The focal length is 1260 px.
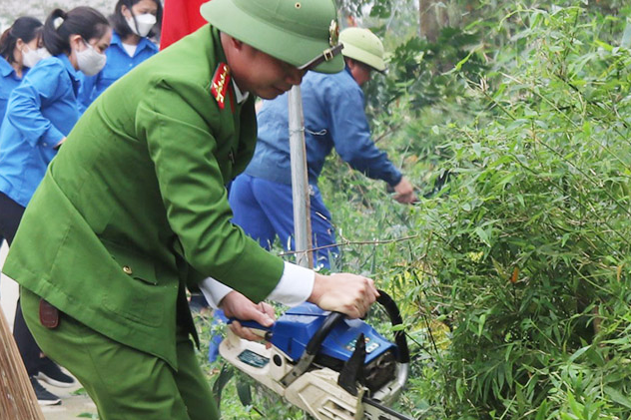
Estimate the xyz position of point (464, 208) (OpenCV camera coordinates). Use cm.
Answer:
(36, 0, 305)

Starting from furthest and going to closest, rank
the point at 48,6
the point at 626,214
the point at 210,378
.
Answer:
the point at 48,6
the point at 210,378
the point at 626,214

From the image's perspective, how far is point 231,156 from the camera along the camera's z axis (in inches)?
126

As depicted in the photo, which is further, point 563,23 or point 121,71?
point 121,71

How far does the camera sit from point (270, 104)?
6374 millimetres

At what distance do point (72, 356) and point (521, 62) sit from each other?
140 centimetres

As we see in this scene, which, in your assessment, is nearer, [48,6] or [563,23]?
[563,23]

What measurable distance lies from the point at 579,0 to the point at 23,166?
3.50 metres

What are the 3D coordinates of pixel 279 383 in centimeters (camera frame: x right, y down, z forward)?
(-9, 43, 310)

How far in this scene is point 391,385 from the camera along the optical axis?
3.04 meters

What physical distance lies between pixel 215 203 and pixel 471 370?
0.82 metres

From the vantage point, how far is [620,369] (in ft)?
8.88

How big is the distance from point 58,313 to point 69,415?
297 cm

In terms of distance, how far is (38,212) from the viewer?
126 inches

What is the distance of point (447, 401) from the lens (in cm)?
328

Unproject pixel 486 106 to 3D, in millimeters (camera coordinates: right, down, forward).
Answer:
(478, -290, 3498)

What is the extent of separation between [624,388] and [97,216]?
4.35ft

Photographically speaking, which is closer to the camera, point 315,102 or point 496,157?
point 496,157

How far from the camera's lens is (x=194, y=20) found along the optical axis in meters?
5.08

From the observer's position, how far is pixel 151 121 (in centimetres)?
291

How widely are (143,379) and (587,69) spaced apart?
4.72 ft

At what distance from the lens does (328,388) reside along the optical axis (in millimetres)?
2973

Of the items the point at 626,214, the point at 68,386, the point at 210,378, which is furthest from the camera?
the point at 68,386
